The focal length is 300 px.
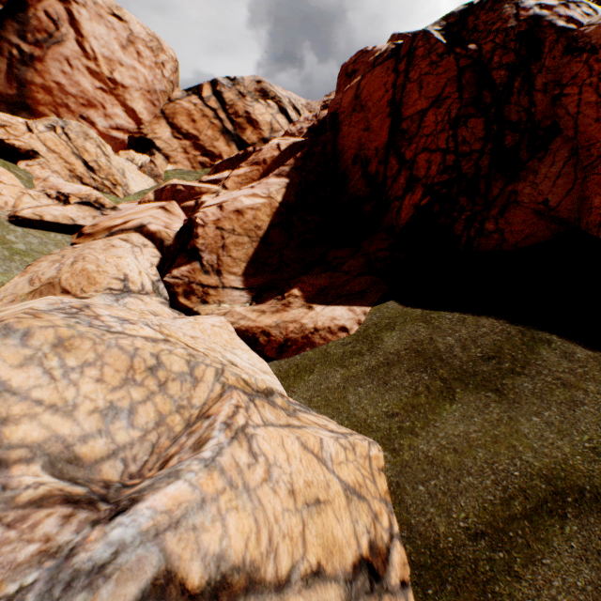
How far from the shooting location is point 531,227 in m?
12.5

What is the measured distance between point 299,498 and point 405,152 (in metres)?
15.9

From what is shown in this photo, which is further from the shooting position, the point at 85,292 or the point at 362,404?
the point at 85,292

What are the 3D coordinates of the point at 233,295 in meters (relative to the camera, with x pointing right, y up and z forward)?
(-3.06, 0.24, 13.70)

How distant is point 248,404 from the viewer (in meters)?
5.27

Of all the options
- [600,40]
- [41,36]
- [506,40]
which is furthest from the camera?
[41,36]

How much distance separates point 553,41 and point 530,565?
1914cm

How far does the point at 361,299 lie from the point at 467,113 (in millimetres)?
9964

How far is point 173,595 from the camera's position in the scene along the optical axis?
7.96 feet

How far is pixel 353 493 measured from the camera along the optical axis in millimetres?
5590

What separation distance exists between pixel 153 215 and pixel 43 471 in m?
16.1

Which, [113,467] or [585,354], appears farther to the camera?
[585,354]

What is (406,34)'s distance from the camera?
41.9 m

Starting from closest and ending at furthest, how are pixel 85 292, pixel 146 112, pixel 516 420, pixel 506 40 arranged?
pixel 516 420
pixel 85 292
pixel 506 40
pixel 146 112

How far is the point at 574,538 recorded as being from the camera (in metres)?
5.69

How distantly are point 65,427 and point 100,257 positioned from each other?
10033 mm

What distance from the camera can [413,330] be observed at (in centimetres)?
1034

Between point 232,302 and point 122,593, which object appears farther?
point 232,302

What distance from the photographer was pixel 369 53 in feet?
64.1

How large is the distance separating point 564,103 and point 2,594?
2010 centimetres

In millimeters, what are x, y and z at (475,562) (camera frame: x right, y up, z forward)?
(3397, -5072, 5828)

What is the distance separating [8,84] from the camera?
88.0 feet

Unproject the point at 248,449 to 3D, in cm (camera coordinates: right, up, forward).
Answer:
(-73, -208, 419)
